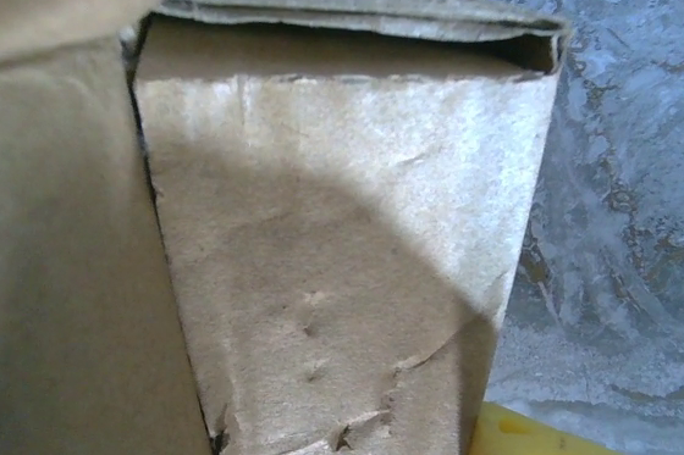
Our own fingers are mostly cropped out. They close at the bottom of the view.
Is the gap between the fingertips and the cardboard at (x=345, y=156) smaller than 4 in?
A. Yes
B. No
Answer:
A.
